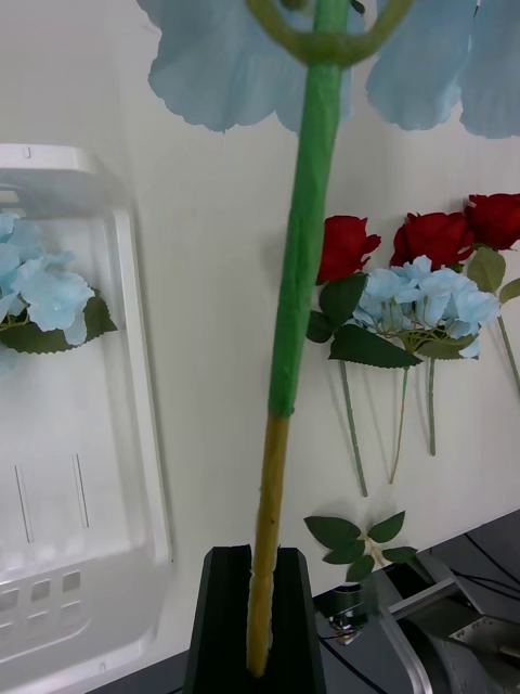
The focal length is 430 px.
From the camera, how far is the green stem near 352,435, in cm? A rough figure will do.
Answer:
51 centimetres.
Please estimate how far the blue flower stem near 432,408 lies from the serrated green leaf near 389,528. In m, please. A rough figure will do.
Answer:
0.16 metres.
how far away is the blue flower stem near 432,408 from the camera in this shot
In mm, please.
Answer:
559 millimetres.
